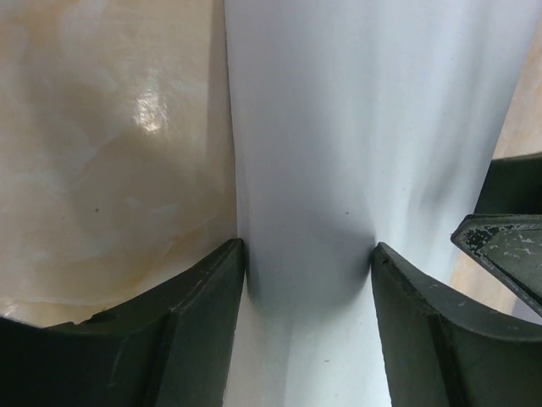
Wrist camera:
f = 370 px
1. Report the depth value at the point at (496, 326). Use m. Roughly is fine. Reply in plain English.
Looking through the camera, the point at (496, 326) is about 0.06m away.
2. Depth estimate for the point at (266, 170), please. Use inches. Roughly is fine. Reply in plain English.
Relative to the camera, the point at (266, 170) sits at a depth of 5in.
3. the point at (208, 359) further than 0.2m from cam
No
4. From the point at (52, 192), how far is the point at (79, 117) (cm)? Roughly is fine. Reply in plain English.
The point at (52, 192) and the point at (79, 117) are 2cm apart.
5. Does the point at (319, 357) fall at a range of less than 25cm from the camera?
Yes
